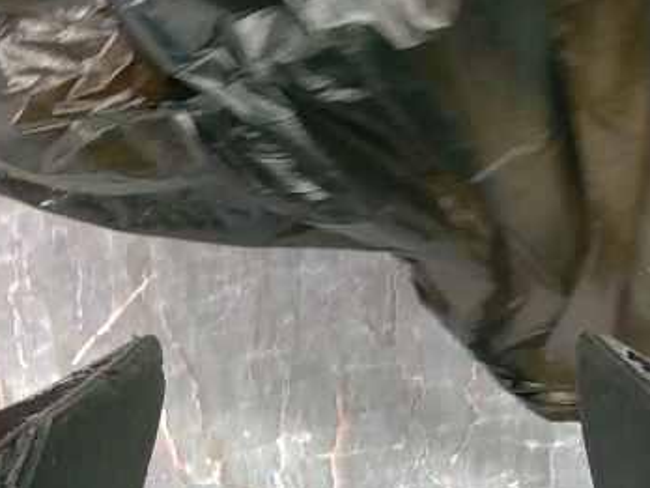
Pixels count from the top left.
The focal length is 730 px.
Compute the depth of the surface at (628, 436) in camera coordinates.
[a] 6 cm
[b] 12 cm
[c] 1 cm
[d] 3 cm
b
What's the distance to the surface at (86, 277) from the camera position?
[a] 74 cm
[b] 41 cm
b
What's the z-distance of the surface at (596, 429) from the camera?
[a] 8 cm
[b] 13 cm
b
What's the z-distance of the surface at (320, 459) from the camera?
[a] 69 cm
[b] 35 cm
b
